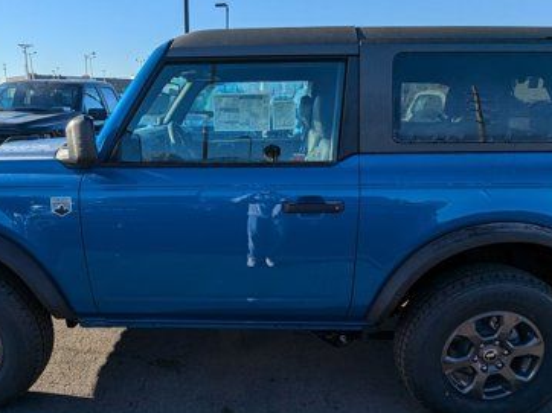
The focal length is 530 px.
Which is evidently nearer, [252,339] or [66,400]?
[66,400]

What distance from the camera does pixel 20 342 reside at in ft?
8.87

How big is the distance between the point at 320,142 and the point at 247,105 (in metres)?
0.43

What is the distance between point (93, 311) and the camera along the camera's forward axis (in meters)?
2.80

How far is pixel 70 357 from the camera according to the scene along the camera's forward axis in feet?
11.2

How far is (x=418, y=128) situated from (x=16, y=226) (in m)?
2.08

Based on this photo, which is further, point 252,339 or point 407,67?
point 252,339

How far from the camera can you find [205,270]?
8.77ft

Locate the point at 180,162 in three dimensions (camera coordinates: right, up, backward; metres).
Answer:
(-0.48, 0.22, -2.68)

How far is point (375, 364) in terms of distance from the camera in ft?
11.4

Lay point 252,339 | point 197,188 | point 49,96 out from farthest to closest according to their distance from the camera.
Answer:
point 49,96, point 252,339, point 197,188

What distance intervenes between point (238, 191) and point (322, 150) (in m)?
0.47

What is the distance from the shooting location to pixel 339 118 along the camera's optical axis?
105 inches

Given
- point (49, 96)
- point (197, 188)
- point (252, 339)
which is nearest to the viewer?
point (197, 188)

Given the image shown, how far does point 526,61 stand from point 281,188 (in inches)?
53.1

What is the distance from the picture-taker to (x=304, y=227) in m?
2.60

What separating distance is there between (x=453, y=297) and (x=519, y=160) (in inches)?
28.8

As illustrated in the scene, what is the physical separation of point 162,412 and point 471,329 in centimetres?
171

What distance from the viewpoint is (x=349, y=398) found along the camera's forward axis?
3.04 meters

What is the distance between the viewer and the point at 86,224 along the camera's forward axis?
2.61 m

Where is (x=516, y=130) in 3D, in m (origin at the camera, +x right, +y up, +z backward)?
(1.17, 0.37, -2.69)

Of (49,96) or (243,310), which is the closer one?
(243,310)

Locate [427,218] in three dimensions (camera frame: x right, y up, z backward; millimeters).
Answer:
(729, -64, -2609)
